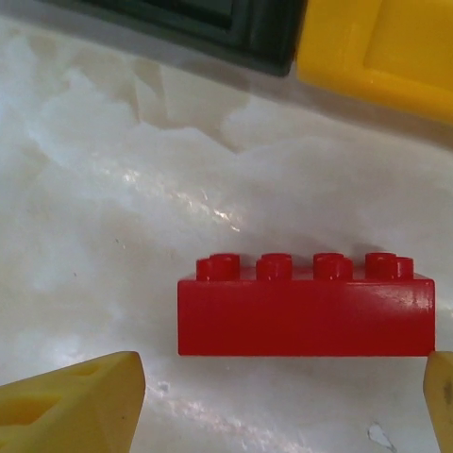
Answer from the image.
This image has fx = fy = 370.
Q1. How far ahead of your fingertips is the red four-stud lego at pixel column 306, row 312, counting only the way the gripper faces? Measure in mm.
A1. 8 millimeters

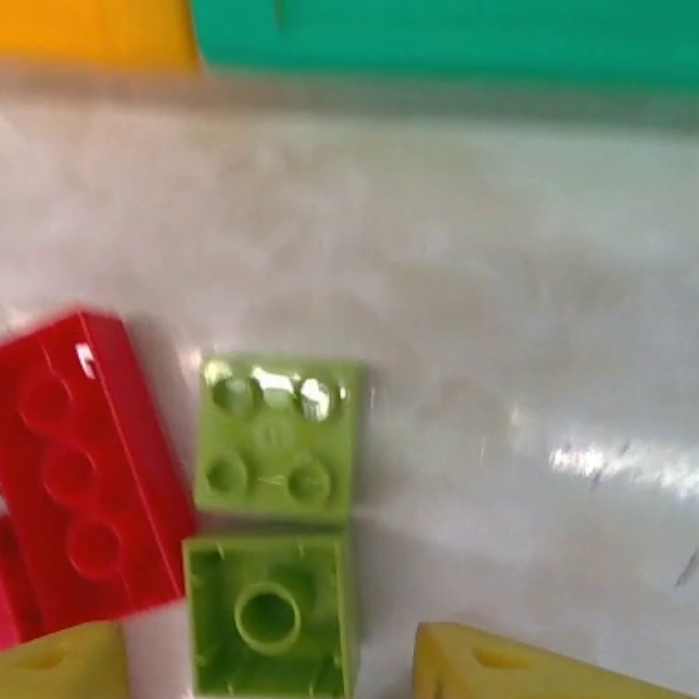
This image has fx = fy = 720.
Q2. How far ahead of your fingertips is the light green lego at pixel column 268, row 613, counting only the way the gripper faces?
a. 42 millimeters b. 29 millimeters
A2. a

